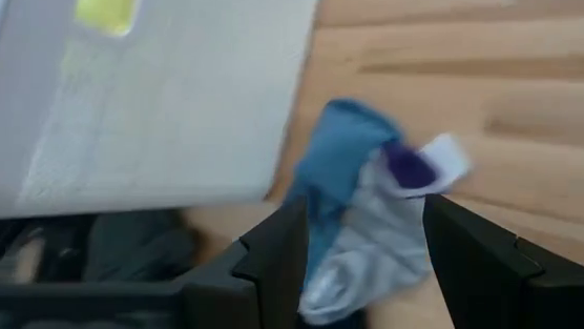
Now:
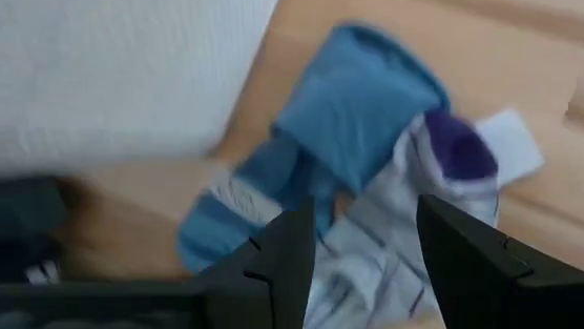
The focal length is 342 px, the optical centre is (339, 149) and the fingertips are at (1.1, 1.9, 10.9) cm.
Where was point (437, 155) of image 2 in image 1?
[394, 173]
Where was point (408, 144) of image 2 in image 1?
[373, 169]
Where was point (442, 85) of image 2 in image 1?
[398, 126]
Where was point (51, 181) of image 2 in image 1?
[184, 226]
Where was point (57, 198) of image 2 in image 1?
[187, 236]
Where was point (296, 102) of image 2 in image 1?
[307, 155]
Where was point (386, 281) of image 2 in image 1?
[375, 266]
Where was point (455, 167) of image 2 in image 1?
[405, 179]
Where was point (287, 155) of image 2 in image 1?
[304, 189]
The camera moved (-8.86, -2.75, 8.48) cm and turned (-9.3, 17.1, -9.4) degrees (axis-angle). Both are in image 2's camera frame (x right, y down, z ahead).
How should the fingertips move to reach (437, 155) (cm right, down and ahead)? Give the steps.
Same point in image 1: (394, 173)
Lens distortion: small
Corrected for the turn = (394, 173) rotated by (9.3, -17.1, 9.4) degrees = (291, 117)
Shift in x = 291 - 437 = -146 px
Pixels from centre = 291 - 339 = -48 px
Depth = (focal length * move right - pixels from centre * move ahead) / shift = (342 * (-8.86) - (-48) * 8.48) / (-146) = (-3030.12 - (-407.04)) / (-146) = -2623.08 / (-146) = 18.0 cm
Right of the camera = (x - centre x) * depth / focal length = (437 - 339) * 18.0 / 342 = 5.2 cm
Down from the camera = (y - centre y) * depth / focal length = (155 - 149) * 18.0 / 342 = 0.3 cm
Offset = (right, down, depth) - fingertips = (5.2, 0.3, 18.0) - (1.1, 1.9, 10.9) = (4.1, -1.6, 7.1) cm
Between the fingers? no
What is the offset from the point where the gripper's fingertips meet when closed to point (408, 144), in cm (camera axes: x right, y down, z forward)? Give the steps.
Same point in image 1: (373, 169)
Lens distortion: small
Corrected for the turn = (373, 169) rotated by (9.3, -17.1, 9.4) degrees = (271, 110)
Shift in x = 271 - 408 = -137 px
Pixels from centre = 271 - 339 = -68 px
Depth = (focal length * move right - pixels from centre * move ahead) / shift = (342 * (-8.86) - (-68) * 8.48) / (-137) = (-3030.12 - (-576.64)) / (-137) = -2453.48 / (-137) = 17.9 cm
Right of the camera = (x - centre x) * depth / focal length = (408 - 339) * 17.9 / 342 = 3.6 cm
Down from the camera = (y - centre y) * depth / focal length = (144 - 149) * 17.9 / 342 = -0.3 cm
Offset = (right, down, depth) - fingertips = (3.6, -0.3, 17.9) - (1.1, 1.9, 10.9) = (2.5, -2.2, 7.0) cm
Between the fingers? no
